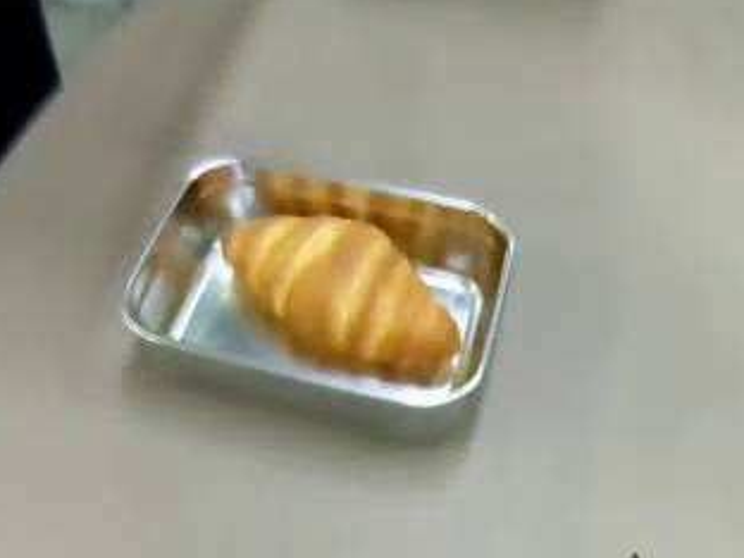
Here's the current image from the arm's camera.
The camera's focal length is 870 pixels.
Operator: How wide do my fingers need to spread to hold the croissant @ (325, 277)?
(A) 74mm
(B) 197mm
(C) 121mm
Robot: A
